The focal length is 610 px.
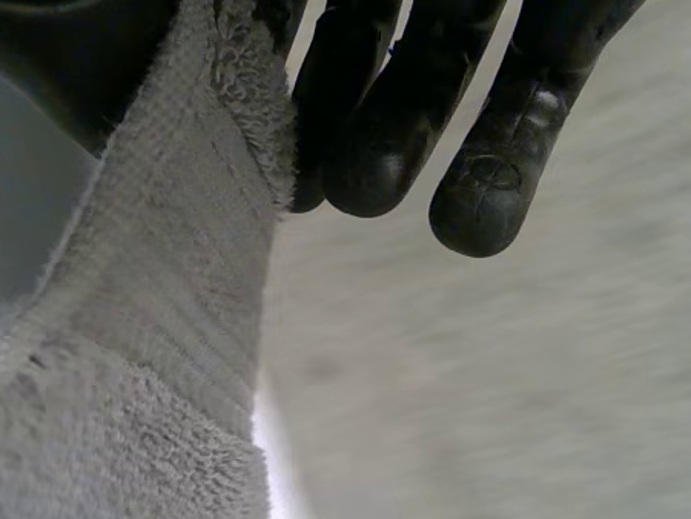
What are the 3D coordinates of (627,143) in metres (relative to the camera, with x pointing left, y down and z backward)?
(-0.249, -0.103, -0.561)

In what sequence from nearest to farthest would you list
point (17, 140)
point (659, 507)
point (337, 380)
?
point (17, 140)
point (659, 507)
point (337, 380)

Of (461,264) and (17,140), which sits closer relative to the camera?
(17,140)

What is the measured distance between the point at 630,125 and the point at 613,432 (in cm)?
26.9

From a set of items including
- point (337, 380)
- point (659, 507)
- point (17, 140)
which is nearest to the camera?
point (17, 140)

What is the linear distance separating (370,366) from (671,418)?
0.26m

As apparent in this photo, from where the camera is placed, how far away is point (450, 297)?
59.0 centimetres

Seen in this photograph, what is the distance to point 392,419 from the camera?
59.1cm

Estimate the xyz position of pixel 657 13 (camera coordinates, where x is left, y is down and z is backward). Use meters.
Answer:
(-0.279, -0.221, -0.567)

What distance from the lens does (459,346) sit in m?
0.58

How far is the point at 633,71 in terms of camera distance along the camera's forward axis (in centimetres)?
56.7

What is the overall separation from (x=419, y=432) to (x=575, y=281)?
19.8cm

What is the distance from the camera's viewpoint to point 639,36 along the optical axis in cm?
56.8

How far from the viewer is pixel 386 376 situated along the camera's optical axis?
59.8 centimetres

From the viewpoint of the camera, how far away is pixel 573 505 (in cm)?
53.9

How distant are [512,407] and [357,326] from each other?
0.16 meters

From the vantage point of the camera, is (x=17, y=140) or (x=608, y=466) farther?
(x=608, y=466)

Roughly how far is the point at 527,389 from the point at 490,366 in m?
0.04

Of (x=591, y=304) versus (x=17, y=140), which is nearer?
(x=17, y=140)

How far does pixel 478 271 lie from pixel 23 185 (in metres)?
0.40

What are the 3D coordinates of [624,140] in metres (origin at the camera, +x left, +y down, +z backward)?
(-0.247, -0.106, -0.562)

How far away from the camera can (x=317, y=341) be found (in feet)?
2.04

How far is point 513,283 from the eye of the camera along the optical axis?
57.5 centimetres
